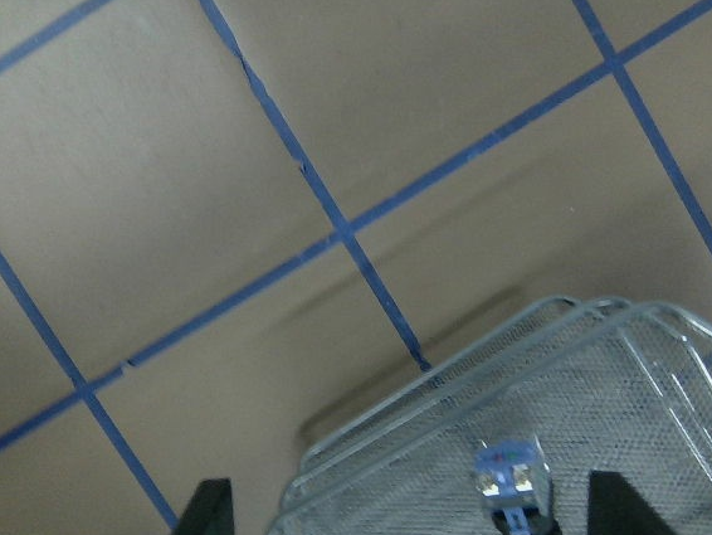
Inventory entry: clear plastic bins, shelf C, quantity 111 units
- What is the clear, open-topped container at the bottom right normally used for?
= Storage
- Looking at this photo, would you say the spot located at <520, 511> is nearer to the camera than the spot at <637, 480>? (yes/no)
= yes
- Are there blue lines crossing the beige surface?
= Yes
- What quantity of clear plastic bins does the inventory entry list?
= 111 units
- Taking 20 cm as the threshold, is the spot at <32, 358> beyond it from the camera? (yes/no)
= yes
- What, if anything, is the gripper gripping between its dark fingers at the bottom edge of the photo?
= Nothing
